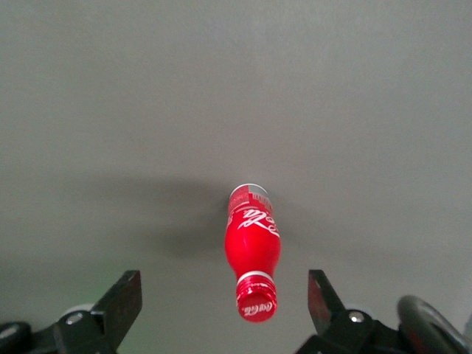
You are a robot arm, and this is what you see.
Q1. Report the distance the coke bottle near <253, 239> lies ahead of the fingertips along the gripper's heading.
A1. 6.9 cm.

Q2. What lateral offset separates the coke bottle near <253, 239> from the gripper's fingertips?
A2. Right: 2.0 cm.

